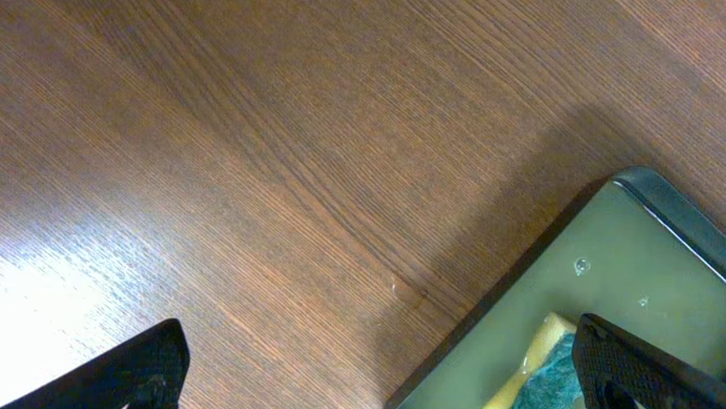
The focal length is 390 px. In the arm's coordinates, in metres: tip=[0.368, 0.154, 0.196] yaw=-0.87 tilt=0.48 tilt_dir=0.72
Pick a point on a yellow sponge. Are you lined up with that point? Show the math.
Yellow sponge: at (555, 326)
Where the gripper would land: (384, 249)
Gap right in the picture ≈ 0.130 m
Gap up in the picture ≈ -0.056 m
Picture right, in the arm's axes = (cos(yaw), sin(yaw)) = (cos(-0.87), sin(-0.87)) = (0.645, -0.764)
Picture up, in the arm's axes = (-sin(yaw), cos(yaw)) = (0.764, 0.645)
Move = gap right × picture right + gap up × picture up = 0.130 × (0.645, -0.764) + (-0.056) × (0.764, 0.645) = (0.041, -0.135) m
Goal = tip + move = (0.368, 0.154) + (0.041, -0.135) = (0.409, 0.019) m
Distance to move = √(0.041² + (-0.135)²) = 0.141 m
Lined up (within 0.02 m)? 0.141 ≥ 0.02, so no
